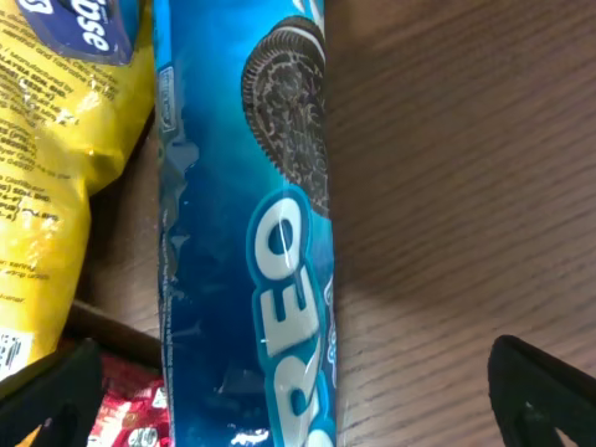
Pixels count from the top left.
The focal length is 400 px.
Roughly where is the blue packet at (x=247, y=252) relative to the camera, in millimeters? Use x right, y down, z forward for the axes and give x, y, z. (-9, 6, 84)
